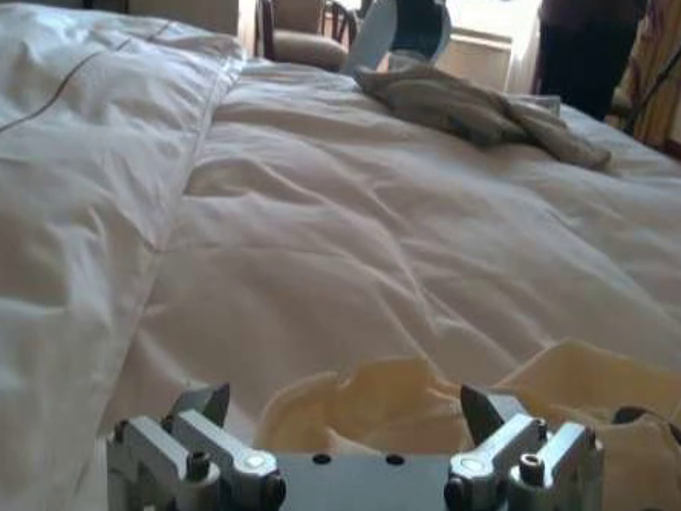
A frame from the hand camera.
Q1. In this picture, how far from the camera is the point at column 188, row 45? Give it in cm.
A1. Around 115.7 cm

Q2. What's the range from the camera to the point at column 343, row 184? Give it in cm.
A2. Around 67.5 cm

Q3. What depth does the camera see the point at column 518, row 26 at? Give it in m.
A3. Around 4.514 m

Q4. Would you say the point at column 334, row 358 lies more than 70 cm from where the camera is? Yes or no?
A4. No

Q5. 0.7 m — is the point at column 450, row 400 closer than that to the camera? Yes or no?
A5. Yes

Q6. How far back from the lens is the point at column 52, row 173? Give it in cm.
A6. Around 41.3 cm

